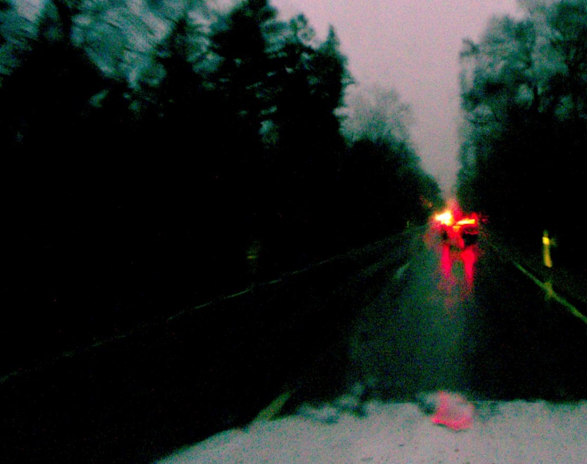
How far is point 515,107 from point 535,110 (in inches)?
85.9

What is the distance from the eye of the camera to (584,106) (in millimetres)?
28226

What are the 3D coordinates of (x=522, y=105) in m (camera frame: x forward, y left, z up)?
(36.83, -17.89, 9.93)

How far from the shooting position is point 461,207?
26.3m

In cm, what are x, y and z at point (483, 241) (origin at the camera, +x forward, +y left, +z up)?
(2608, -1027, -60)

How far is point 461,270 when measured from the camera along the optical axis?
2623cm

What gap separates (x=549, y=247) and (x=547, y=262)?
421 mm

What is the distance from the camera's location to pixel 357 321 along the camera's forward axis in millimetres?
7415

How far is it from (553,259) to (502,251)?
6241 mm

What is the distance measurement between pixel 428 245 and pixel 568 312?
19901 millimetres

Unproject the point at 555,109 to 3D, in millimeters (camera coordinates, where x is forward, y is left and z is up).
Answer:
(33842, -19251, 9015)

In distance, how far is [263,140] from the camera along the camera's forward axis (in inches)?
1428

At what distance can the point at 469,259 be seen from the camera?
1029 inches

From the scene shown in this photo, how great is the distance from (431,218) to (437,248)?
165 centimetres

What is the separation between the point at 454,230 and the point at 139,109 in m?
17.9

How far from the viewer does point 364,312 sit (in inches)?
313

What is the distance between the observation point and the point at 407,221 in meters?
62.3

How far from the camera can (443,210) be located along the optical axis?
1046 inches
